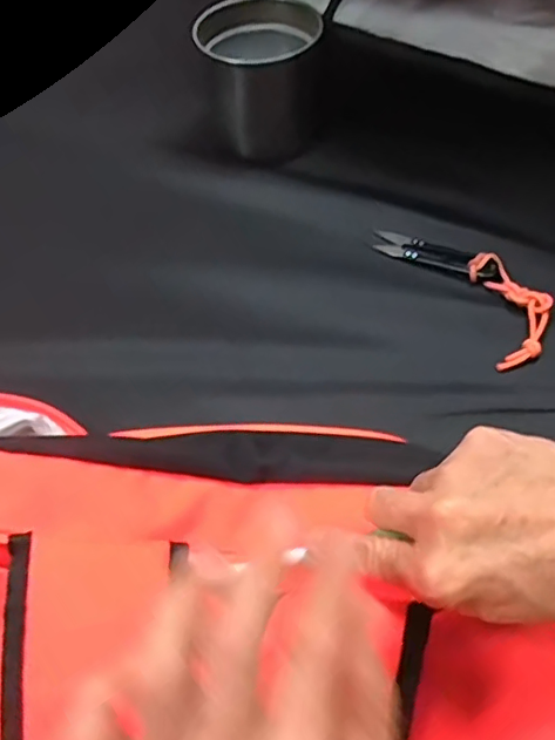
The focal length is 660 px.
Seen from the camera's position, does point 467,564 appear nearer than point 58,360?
Yes

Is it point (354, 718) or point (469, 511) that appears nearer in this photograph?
point (354, 718)

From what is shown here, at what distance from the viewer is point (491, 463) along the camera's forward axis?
0.275 m

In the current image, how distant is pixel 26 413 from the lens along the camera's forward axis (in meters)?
0.400

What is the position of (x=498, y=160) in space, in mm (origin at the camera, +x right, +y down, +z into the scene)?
(178, -170, 533)

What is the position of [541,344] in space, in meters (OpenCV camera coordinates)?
(0.177, -0.017, 0.439)

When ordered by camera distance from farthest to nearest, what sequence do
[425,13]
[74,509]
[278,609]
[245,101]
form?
[245,101]
[425,13]
[74,509]
[278,609]

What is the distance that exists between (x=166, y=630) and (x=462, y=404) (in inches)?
11.35

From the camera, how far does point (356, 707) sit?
225 millimetres

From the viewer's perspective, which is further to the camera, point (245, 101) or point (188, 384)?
point (245, 101)

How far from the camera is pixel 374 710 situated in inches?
8.79

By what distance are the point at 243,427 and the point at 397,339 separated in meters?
0.142

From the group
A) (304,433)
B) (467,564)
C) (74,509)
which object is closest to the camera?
(467,564)

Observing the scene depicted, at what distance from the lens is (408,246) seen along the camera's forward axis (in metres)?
0.504

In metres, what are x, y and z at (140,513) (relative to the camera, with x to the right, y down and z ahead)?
(-0.072, 0.076, 0.351)

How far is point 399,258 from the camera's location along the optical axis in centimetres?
50.0

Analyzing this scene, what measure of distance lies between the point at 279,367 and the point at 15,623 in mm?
235

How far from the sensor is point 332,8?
0.544 m

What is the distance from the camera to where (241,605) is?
20.2 centimetres

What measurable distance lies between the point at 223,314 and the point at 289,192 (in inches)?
4.92

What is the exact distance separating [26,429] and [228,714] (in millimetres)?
256

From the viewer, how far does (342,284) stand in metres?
0.495

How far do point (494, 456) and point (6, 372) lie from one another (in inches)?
13.24
